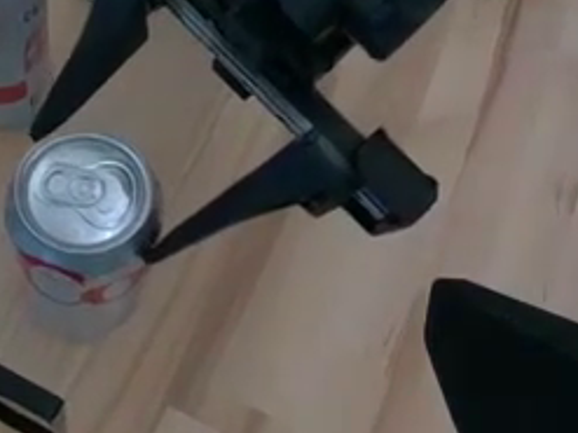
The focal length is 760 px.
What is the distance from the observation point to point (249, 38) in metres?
0.299

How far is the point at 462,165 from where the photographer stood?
662 mm

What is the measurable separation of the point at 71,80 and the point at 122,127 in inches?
5.69

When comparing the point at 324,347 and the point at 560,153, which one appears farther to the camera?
the point at 560,153

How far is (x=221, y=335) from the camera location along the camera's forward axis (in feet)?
1.824

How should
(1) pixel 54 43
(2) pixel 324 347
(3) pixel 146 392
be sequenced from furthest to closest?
(2) pixel 324 347, (3) pixel 146 392, (1) pixel 54 43

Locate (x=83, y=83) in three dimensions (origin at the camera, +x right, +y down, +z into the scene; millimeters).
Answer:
(-82, -54, 294)

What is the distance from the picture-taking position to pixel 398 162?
290 mm

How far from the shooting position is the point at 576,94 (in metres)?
0.717

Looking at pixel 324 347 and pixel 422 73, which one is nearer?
pixel 324 347

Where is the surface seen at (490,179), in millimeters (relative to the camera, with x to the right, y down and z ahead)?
(157, -31, 663)

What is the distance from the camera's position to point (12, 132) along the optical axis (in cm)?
41.8

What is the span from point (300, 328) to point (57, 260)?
1.033 feet

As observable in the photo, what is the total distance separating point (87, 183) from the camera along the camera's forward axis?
287 millimetres

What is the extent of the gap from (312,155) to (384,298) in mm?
326

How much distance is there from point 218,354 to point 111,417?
89mm

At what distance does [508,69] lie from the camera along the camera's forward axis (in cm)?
71.3

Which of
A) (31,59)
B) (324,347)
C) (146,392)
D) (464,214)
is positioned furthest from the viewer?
(464,214)

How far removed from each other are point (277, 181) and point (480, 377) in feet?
0.641

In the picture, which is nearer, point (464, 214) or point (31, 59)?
point (31, 59)

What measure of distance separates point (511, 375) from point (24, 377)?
12.62 inches

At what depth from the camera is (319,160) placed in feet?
0.951

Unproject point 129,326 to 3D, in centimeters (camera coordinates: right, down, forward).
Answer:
(-11.5, 8.0, 54.0)
